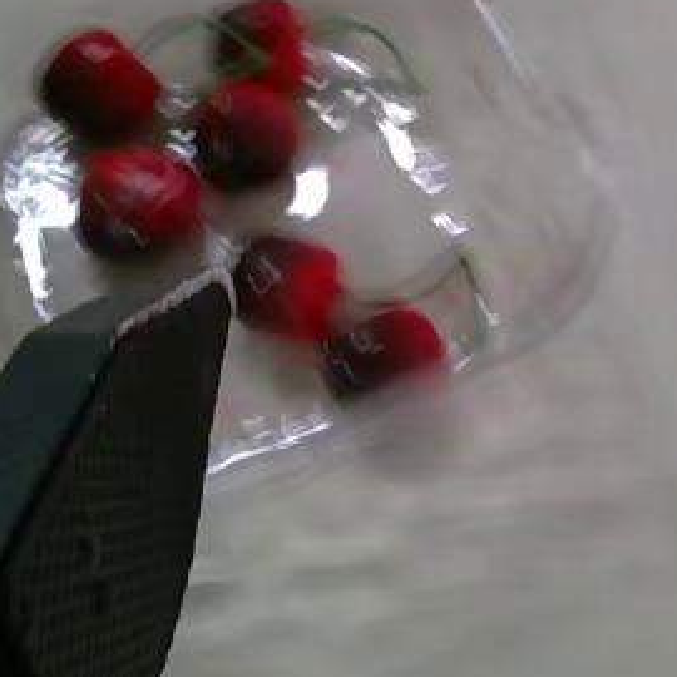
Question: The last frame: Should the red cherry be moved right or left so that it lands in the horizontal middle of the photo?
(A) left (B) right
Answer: (B) right

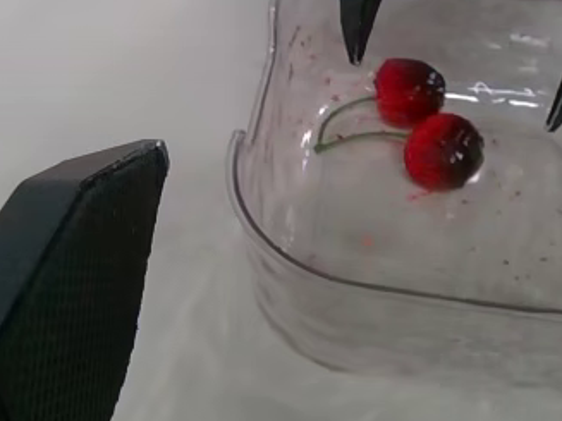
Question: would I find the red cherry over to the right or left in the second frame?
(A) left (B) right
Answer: (B) right

